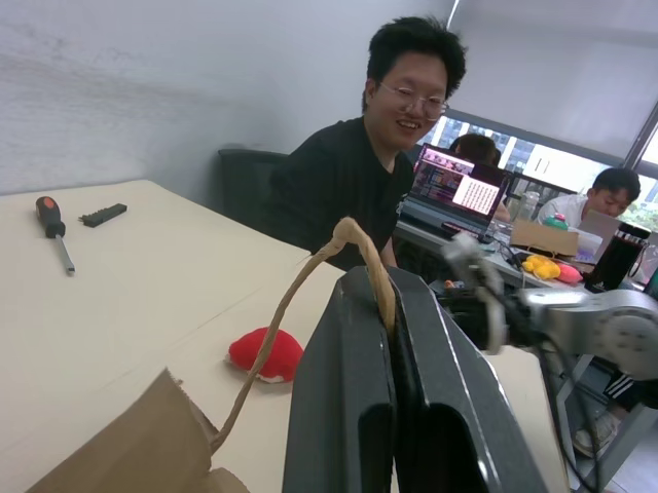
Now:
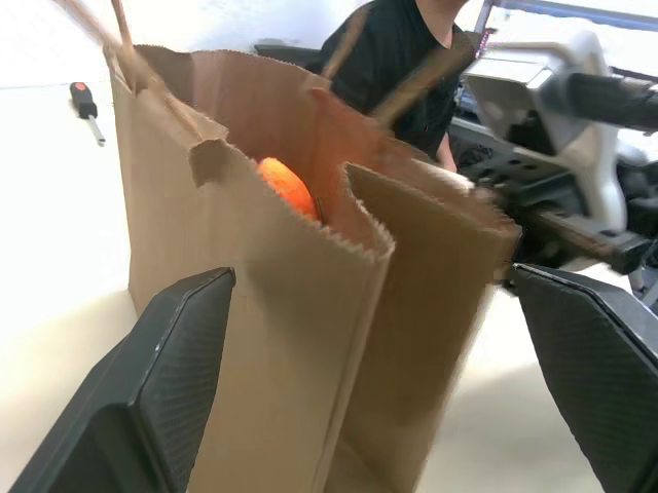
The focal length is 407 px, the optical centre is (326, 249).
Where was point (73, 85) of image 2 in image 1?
[41, 201]
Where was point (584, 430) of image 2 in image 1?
on the gripper
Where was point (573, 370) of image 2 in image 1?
on the gripper
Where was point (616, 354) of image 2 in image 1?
on the gripper
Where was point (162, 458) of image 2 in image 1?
on the gripper
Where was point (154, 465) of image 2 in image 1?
on the gripper
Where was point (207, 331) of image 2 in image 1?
on the gripper
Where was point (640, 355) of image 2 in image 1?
on the gripper
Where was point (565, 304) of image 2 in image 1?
on the gripper
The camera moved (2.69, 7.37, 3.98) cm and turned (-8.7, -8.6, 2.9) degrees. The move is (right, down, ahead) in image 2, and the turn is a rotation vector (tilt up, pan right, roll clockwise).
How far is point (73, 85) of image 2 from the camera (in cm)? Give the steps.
Match in image 1: (41, 201)
Lens distortion: small
Corrected for the turn = (41, 201) rotated by (8.7, 8.6, -2.9) degrees = (115, 156)
Shift in y = 156 - 85 = 71 px
Pixels from centre = 156 - 249 = -93 px
Depth = (focal length · move down - pixels from centre · move ahead) / shift = (407 · 7.37 - (-93) · 3.98) / 71 = (2999.59 - (-370.14)) / 71 = 3369.73 / 71 = 47.5 cm
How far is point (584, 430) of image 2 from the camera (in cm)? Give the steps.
Match in image 1: it moves with the camera, so can't triangulate
Depth ≈ 7.4 cm
